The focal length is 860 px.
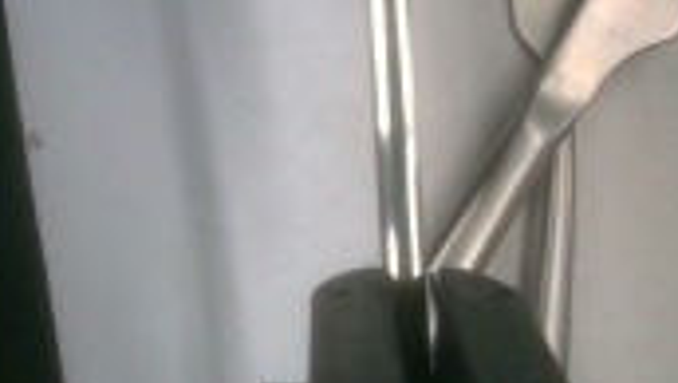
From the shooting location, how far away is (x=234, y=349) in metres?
0.166

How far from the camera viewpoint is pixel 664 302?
0.181 m

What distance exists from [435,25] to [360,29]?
16 mm

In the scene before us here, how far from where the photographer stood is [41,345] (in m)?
0.165

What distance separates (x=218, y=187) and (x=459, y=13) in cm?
6.0

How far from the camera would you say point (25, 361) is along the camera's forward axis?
178 mm

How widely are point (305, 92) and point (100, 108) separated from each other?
0.130 feet

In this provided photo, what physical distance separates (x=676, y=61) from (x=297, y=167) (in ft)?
0.276

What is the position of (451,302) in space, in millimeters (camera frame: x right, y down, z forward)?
(11, 11, 85)

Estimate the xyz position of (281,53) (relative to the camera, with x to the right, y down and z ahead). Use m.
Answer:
(-0.011, -0.027, 0.172)

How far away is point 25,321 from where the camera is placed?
173 millimetres

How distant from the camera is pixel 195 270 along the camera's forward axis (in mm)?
166

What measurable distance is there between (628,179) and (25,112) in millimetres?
122

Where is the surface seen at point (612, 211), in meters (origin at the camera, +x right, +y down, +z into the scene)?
(0.058, 0.004, 0.181)

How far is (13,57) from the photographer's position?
164 mm

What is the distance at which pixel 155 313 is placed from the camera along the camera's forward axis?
0.164 metres

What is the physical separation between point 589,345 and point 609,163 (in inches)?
1.51

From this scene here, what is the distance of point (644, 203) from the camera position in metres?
0.182
